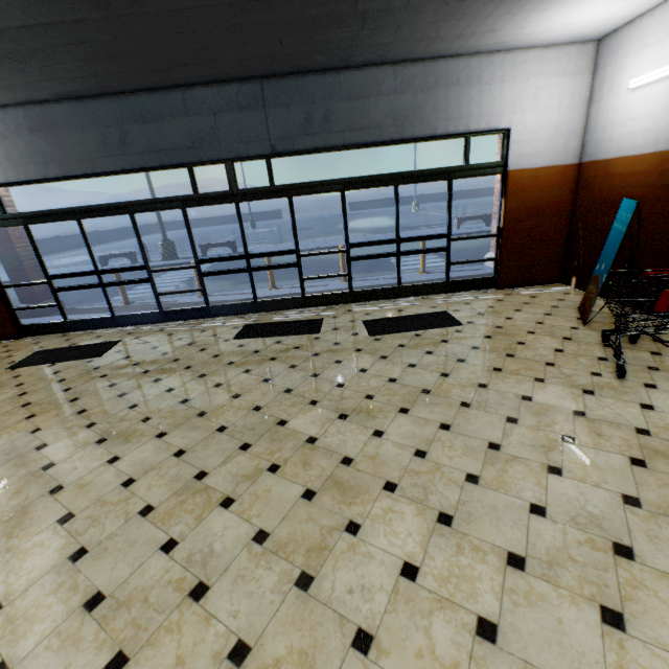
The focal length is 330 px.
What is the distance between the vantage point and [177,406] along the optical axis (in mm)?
3936

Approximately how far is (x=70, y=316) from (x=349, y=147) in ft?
25.8

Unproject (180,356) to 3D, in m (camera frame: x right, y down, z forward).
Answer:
(-2.44, 0.36, 5.29)

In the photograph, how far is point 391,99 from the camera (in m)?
5.64

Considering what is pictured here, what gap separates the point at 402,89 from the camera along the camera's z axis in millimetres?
5586

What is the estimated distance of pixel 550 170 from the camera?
6.11 m

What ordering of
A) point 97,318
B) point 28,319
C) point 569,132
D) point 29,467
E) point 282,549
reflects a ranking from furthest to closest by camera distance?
point 28,319 → point 97,318 → point 569,132 → point 29,467 → point 282,549

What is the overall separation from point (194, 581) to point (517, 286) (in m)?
7.18

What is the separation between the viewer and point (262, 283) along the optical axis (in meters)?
10.3

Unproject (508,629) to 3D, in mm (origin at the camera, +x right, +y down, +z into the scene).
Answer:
(867, 1471, 1666)

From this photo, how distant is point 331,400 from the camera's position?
3.71 meters

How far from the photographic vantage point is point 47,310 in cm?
869

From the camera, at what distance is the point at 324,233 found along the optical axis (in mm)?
23594

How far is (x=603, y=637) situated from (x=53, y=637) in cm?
285

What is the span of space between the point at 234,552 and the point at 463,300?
226 inches

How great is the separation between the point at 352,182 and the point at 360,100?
1.25 m

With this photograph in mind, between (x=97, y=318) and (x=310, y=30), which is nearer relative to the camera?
(x=310, y=30)

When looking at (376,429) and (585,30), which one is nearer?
(376,429)

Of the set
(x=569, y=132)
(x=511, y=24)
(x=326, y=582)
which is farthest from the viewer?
(x=569, y=132)

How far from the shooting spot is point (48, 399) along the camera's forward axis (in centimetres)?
440

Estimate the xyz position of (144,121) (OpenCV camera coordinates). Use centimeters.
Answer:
(-321, -359, 565)

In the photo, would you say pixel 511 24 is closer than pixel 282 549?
No

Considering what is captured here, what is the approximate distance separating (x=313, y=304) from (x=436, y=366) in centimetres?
347
